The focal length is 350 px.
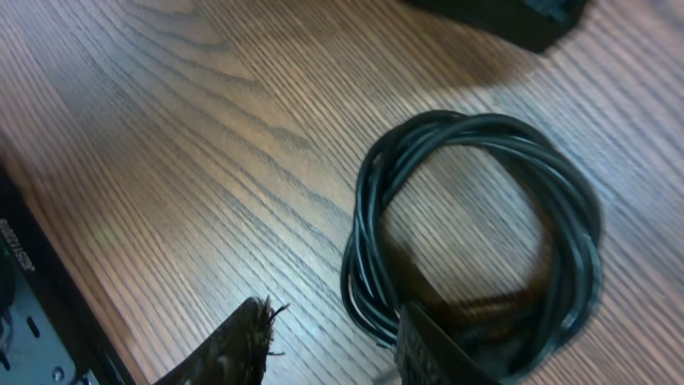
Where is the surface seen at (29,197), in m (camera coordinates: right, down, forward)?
(-0.248, 0.005, 0.275)

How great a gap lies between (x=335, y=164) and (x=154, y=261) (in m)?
0.145

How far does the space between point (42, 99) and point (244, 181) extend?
7.60 inches

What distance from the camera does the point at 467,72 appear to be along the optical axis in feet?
0.538

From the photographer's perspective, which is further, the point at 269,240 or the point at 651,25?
the point at 269,240

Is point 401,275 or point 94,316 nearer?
point 401,275

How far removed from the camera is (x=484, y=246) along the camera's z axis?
0.164m

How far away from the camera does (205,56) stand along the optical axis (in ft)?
0.699

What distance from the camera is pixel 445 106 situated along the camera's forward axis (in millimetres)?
168

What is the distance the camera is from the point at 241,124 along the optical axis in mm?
206

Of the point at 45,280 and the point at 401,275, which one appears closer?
the point at 401,275

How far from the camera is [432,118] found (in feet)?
0.544

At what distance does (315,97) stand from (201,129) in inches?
3.11

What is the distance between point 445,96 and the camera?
168 millimetres

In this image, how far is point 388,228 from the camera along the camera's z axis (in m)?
0.179

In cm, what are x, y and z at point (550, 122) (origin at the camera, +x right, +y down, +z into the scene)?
(9.4, -3.1, 15.3)

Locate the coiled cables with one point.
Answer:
(469, 126)

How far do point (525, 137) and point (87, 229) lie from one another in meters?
0.292
